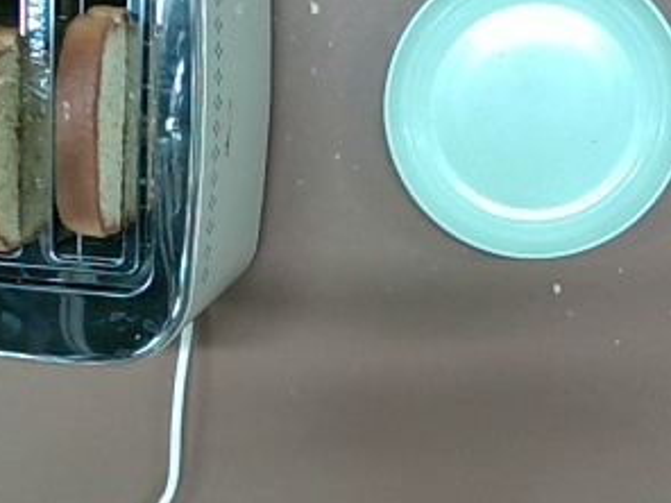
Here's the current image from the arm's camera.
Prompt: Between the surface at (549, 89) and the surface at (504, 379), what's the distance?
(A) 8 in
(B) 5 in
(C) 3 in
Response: A

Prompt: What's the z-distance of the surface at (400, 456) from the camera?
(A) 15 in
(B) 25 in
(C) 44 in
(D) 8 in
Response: B

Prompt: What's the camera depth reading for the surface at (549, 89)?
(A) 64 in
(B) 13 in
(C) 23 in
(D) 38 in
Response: C

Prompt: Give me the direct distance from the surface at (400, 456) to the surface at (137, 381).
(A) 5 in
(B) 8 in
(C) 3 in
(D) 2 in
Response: B

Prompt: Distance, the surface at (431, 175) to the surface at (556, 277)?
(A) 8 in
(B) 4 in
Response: B

